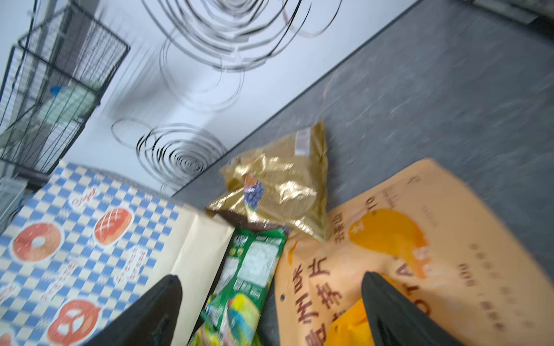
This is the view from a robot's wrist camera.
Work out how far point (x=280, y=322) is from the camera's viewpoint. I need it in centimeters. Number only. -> 25.0
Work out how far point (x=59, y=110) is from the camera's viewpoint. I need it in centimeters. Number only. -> 30.2
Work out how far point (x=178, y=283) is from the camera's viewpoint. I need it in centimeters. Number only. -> 9.2
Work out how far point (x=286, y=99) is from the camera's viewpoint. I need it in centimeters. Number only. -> 51.9
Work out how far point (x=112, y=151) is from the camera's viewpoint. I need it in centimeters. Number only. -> 62.9
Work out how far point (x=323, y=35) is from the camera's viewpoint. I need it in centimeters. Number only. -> 41.7
